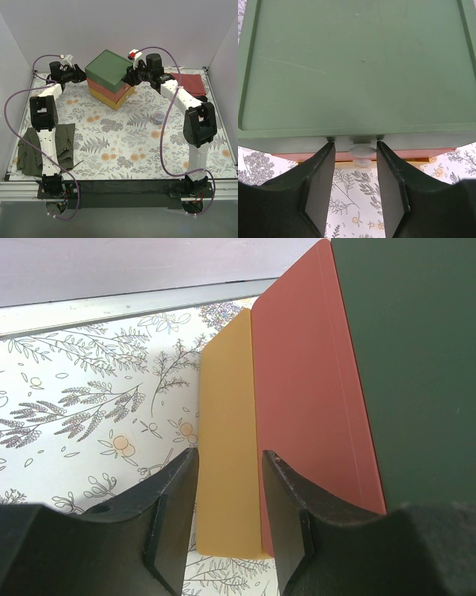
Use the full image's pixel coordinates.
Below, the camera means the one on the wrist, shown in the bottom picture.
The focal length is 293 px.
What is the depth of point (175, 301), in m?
0.311
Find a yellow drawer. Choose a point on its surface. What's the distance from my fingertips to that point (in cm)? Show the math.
Where the fingertips would meet: at (229, 455), depth ≈ 14.9 cm
Yellow drawer: at (227, 424), depth ≈ 21.9 cm
Ahead = object depth - fingertip depth = 21.9 - 14.9 = 7.0 cm
Right of the fingertips ≈ -0.2 cm
Down from the fingertips ≈ -1.5 cm
Total distance = √(ahead² + right² + down²) = √(7.0² + (-0.2)² + (-1.5)²) = 7.2 cm
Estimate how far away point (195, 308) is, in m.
0.305
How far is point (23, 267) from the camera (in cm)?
18.9
